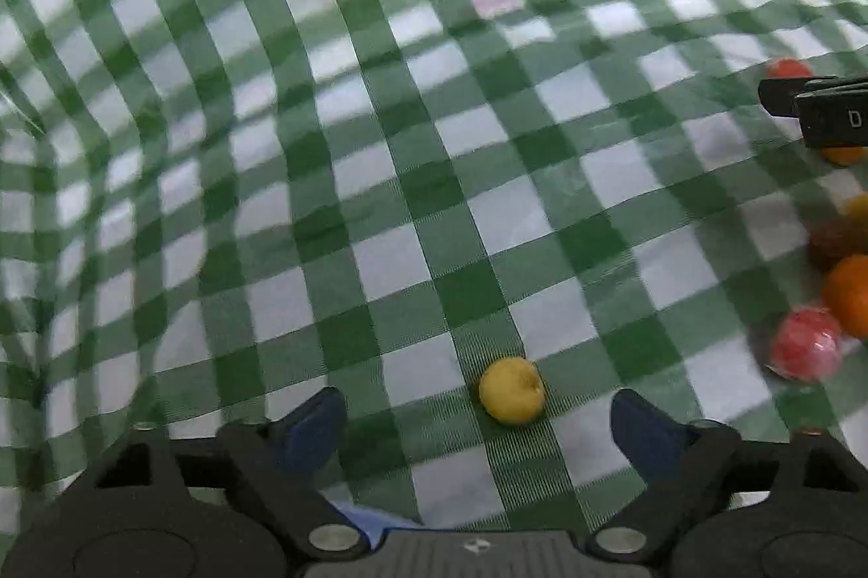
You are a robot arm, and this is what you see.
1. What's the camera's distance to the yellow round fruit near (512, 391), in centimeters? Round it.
18
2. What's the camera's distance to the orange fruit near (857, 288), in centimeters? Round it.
16
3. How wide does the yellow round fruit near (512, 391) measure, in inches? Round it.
1
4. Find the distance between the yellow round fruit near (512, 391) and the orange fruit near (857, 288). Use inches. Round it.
6
